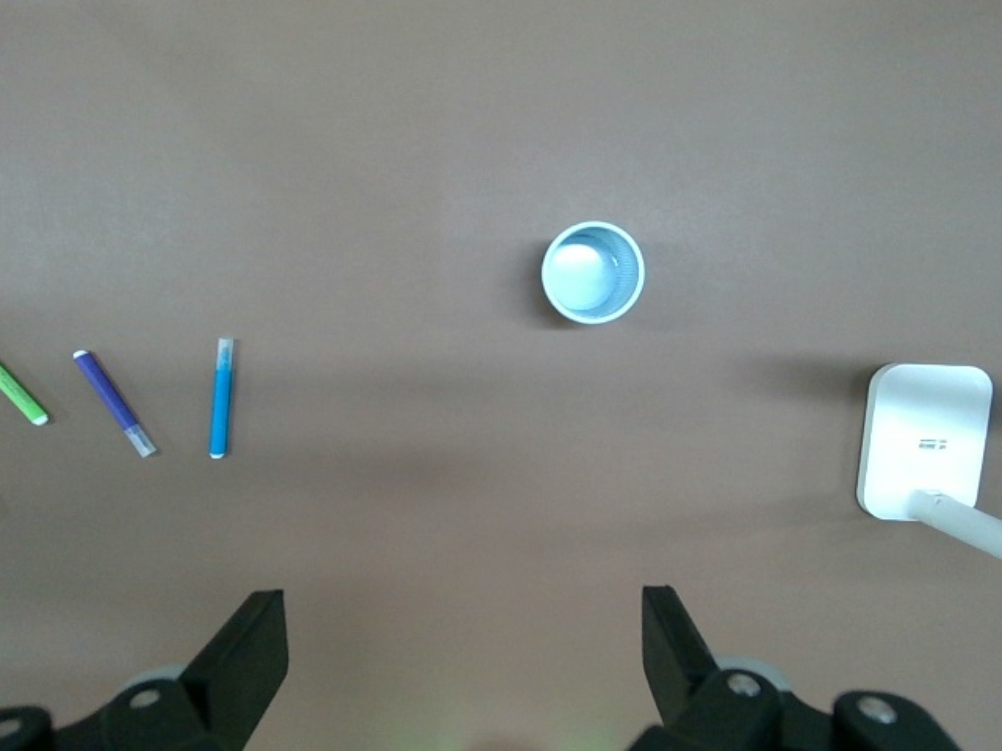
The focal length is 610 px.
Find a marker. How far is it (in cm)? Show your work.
Location: (85, 360)
Edge pixels: (78, 350), (150, 453)
Span in pixels = sqrt((150 - 78)^2 + (453 - 350)^2) = 126 px
Real span: about 13.2 cm
Distance = focal length * real span / span in pixels = 610 * 13.2 / 126 = 63.9 cm
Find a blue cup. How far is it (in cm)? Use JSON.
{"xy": [592, 265], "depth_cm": 61.9}
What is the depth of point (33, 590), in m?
0.699
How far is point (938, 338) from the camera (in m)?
0.626
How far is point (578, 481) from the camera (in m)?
0.660
